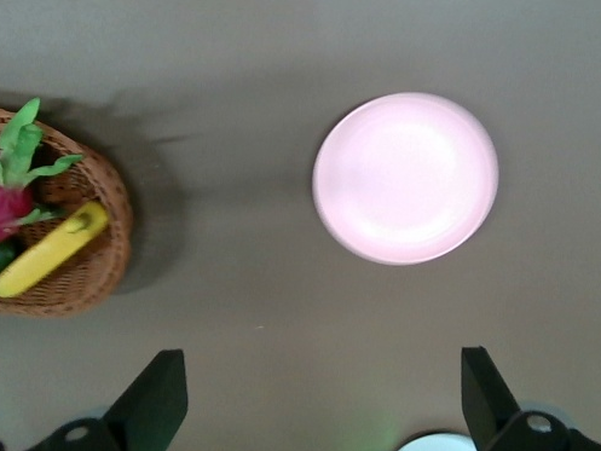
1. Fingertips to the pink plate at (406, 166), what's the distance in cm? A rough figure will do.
I estimate 38 cm.
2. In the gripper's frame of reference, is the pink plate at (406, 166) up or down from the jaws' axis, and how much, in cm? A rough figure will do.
You'd move 4 cm up.
